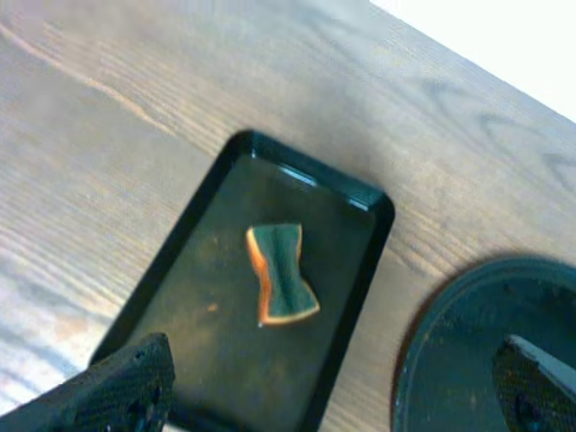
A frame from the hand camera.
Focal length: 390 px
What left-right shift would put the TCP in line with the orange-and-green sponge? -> About 5.0 centimetres left, I think.
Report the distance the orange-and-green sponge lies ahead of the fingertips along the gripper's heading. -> 23.1 centimetres more.
